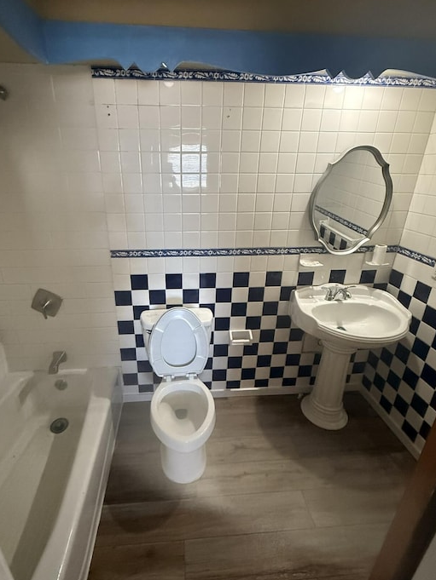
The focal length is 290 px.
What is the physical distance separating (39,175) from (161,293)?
808 mm

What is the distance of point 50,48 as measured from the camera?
2.36 ft

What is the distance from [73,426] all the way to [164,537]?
2.39 ft

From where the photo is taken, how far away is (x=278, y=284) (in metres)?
1.66

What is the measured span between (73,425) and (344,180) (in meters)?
1.94

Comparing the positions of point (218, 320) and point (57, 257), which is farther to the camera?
point (218, 320)

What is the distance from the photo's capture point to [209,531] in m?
1.25

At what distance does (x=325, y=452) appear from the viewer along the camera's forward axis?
5.32 feet

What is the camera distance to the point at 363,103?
1374 mm

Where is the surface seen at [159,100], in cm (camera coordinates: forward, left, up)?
(122, 26, 83)

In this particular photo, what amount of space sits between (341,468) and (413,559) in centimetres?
117

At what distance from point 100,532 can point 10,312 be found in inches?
43.9

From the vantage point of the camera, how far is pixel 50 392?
1.61 metres

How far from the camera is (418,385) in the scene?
5.18ft

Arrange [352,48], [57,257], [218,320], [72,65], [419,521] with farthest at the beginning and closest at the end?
[218,320] → [57,257] → [72,65] → [352,48] → [419,521]

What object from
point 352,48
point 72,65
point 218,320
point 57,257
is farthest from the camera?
point 218,320

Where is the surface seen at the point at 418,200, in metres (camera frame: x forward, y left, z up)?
(1.54, -1.00, 0.46)

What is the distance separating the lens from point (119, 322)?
160 centimetres

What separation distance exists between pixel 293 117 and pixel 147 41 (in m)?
0.83

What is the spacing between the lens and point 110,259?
147 centimetres

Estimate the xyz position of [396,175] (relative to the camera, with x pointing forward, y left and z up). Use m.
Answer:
(1.53, -0.90, 0.59)

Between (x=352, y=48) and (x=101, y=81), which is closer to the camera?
(x=352, y=48)

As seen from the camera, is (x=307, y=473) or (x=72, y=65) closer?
(x=72, y=65)
